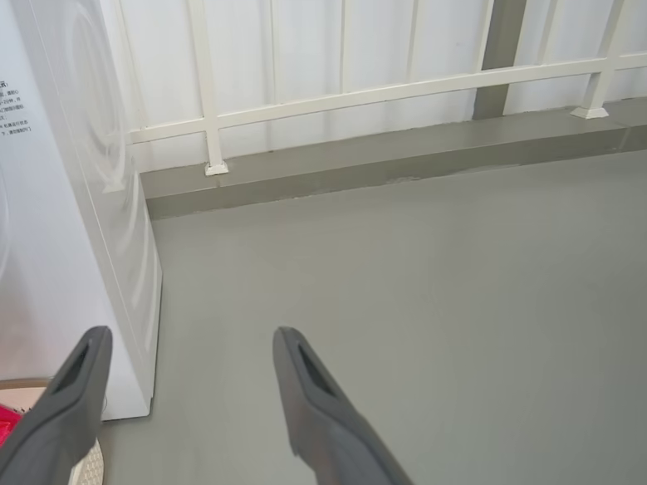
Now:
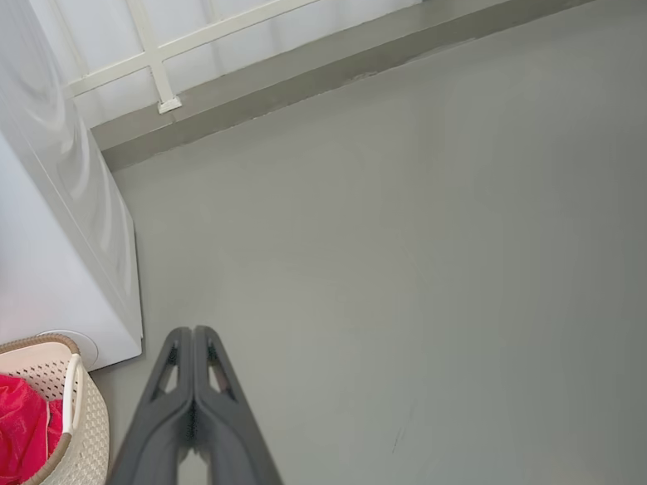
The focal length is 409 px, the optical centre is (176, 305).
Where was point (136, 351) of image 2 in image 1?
[144, 411]
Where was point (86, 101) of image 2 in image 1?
[139, 150]
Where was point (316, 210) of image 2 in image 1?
[344, 302]
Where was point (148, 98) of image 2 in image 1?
[197, 158]
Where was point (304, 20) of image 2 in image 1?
[357, 116]
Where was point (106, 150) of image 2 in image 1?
[150, 199]
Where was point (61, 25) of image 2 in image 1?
[132, 79]
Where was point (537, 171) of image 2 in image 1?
[569, 309]
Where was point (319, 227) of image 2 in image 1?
[345, 321]
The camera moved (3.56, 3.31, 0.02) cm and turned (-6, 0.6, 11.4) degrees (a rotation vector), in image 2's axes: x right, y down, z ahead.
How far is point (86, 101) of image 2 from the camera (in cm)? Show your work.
Match in image 1: (139, 150)
Lens distortion: small
With the camera's turn undone = (139, 150) rotated by (6, -0.6, -11.4) degrees = (97, 110)
Disparity in x = 97 − 86 = 11 px
Pixels from centre = 97 − 176 = -79 px
Depth = (focal length × move right − pixels from centre × move ahead) / disparity = (409 × 3.56 − (-79) × 0.02) / 11 = (1456.04 − (-1.58)) / 11 = 1457.62 / 11 = 132.5 cm
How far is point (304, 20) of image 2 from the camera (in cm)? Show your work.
Match in image 1: (357, 116)
Lens distortion: small
With the camera's turn undone = (357, 116) rotated by (6, -0.6, -11.4) degrees = (315, 28)
Disparity in x = 315 − 304 = 11 px
Pixels from centre = 315 − 176 = 139 px
Depth = (focal length × move right − pixels from centre × move ahead) / disparity = (409 × 3.56 − 139 × 0.02) / 11 = (1456.04 − 2.78) / 11 = 1453.26 / 11 = 132.1 cm
